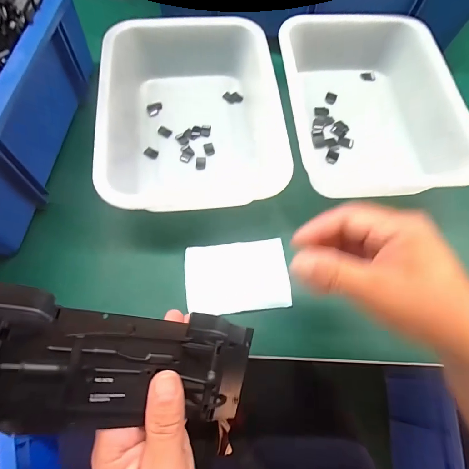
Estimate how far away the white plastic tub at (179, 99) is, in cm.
35.7
